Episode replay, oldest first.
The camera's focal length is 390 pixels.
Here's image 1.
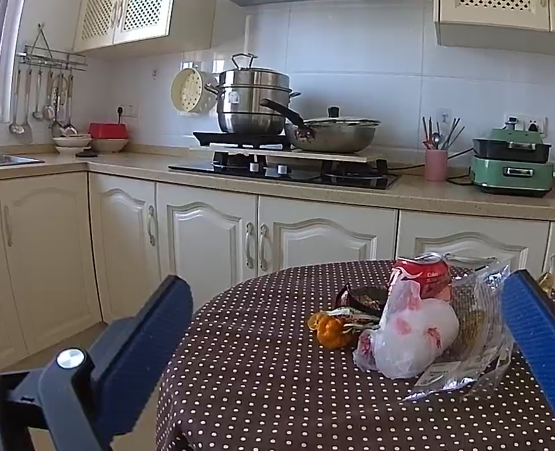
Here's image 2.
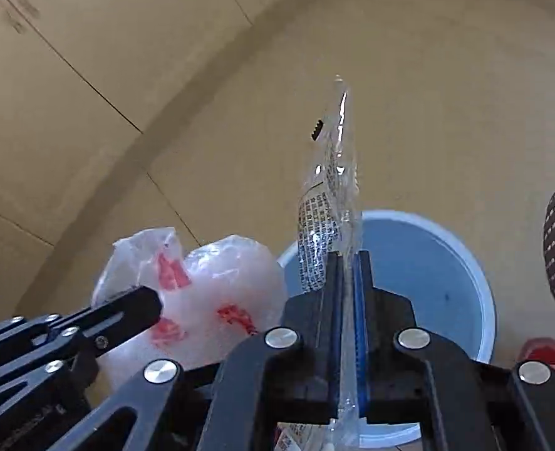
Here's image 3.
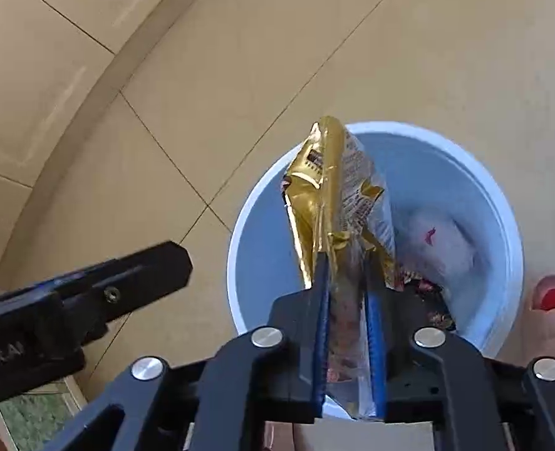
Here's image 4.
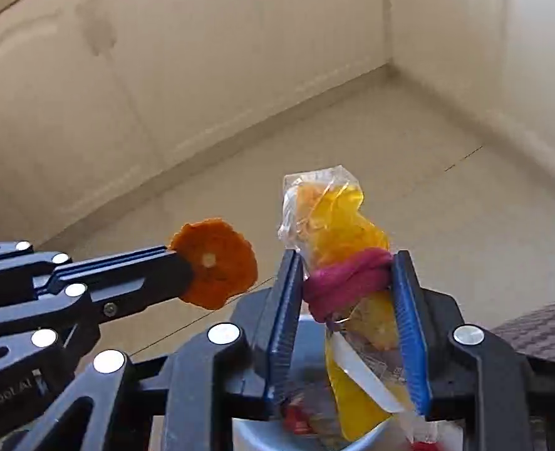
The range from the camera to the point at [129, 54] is 0.885 meters.
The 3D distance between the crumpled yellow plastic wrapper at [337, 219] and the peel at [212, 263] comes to 0.065 meters.
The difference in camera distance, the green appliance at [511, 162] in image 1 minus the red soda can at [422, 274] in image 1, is 0.523 meters.
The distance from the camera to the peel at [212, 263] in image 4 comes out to 0.164 meters.
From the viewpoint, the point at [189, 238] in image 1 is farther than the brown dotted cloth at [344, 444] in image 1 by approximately 1.020 meters.
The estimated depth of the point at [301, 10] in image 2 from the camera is 1.045 meters.
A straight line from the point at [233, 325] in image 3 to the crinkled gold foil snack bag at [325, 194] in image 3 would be 0.559 meters long.
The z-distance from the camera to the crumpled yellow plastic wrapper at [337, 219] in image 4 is 0.122 meters.
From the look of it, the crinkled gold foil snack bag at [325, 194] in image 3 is 0.119 meters from the camera.
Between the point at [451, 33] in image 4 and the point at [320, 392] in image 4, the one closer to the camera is the point at [320, 392] in image 4.
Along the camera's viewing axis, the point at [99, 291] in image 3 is 0.114 meters out.
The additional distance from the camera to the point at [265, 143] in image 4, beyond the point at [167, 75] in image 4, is 0.310 meters.
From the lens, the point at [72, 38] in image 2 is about 0.721 meters away.
